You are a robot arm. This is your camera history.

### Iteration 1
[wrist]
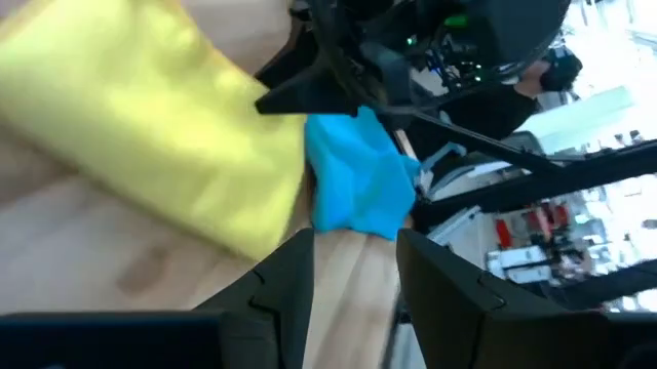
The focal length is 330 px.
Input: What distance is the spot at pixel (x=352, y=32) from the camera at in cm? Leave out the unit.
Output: 19.9

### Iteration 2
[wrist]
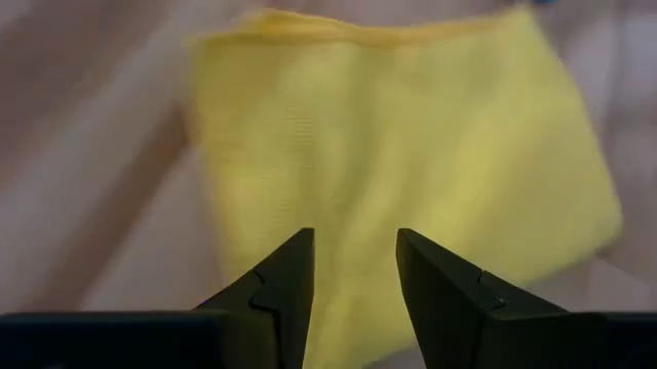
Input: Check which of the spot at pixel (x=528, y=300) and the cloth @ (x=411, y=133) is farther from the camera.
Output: cloth @ (x=411, y=133)

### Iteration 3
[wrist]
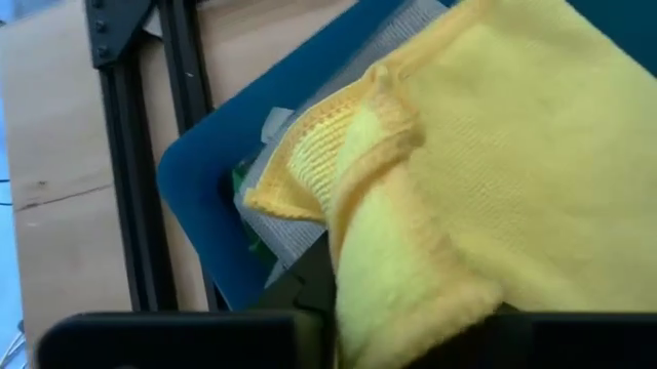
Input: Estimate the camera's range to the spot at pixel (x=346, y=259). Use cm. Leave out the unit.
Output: 7.5
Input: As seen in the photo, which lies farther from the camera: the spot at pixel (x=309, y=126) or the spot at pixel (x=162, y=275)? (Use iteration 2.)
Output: spot at pixel (x=309, y=126)

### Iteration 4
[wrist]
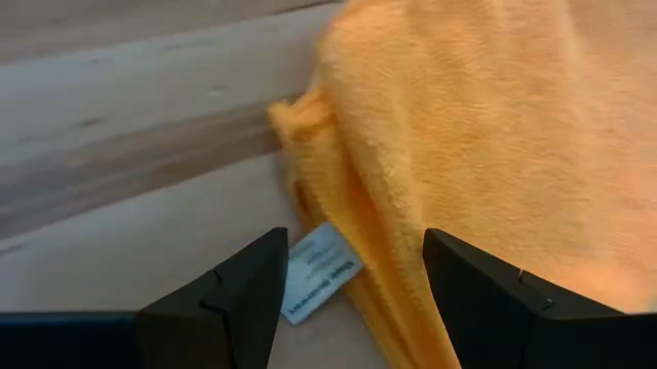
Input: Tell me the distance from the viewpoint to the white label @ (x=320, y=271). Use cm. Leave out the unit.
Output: 10.8
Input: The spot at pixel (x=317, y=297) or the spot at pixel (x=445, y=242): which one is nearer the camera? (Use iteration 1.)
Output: spot at pixel (x=317, y=297)
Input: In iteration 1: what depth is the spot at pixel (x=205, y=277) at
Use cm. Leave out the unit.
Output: 21.9
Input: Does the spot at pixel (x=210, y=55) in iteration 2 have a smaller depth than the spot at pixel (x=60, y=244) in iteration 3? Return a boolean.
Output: true
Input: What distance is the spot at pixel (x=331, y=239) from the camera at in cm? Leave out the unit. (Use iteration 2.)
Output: 13.9
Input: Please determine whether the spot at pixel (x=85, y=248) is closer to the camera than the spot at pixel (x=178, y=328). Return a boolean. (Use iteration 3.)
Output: false
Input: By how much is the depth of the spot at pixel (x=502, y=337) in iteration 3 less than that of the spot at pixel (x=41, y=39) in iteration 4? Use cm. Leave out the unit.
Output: 4.7
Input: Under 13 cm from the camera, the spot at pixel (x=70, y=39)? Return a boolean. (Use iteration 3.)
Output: false
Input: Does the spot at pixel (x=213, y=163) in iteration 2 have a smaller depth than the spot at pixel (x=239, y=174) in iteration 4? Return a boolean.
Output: false
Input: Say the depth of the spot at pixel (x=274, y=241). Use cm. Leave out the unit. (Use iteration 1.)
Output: 25.7
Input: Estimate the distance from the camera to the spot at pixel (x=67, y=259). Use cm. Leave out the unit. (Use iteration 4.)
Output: 8.8
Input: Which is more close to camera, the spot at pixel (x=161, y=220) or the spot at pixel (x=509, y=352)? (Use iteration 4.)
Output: spot at pixel (x=509, y=352)
